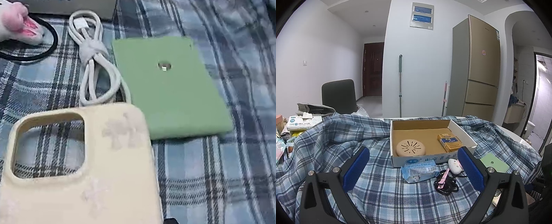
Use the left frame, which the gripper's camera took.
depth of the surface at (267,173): 17.7 cm
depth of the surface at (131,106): 14.1 cm
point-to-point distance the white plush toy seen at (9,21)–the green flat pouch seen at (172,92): 12.5 cm
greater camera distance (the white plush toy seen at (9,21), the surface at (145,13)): The surface at (145,13)
